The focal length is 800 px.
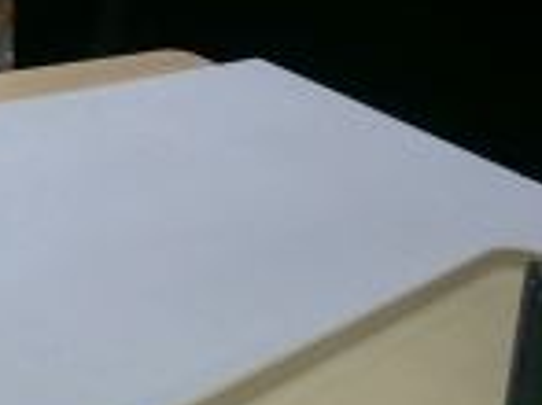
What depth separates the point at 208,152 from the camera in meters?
0.53

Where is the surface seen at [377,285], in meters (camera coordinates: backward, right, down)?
(-0.419, 0.053, 0.043)

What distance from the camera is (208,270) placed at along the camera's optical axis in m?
0.40

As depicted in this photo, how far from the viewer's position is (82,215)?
0.42 meters

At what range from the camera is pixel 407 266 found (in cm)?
44.4

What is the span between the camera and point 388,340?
0.37m

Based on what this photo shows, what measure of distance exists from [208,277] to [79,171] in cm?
12.2

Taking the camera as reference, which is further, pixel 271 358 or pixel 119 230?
pixel 119 230

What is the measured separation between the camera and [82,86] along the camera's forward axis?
0.64m

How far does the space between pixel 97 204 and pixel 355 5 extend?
0.81 meters

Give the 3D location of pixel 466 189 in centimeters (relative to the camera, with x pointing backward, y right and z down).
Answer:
(-55.8, 12.7, -0.7)

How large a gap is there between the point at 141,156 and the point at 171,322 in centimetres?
17.1

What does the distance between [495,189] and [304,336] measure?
0.827 feet

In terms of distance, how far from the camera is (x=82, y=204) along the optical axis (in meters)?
0.43

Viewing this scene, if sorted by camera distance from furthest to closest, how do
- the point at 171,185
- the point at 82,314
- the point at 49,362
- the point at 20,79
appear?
1. the point at 20,79
2. the point at 171,185
3. the point at 82,314
4. the point at 49,362

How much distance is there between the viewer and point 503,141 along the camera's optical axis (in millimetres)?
1062

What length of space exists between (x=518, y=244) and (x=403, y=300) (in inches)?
5.51

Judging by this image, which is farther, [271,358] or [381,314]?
[381,314]

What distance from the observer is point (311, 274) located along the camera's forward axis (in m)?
0.41

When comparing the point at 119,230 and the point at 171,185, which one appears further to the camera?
the point at 171,185

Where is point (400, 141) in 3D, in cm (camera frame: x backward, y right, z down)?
(-61.5, 9.2, -4.4)

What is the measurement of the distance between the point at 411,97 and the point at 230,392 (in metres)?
0.88

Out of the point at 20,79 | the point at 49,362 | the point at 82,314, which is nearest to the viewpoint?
the point at 49,362
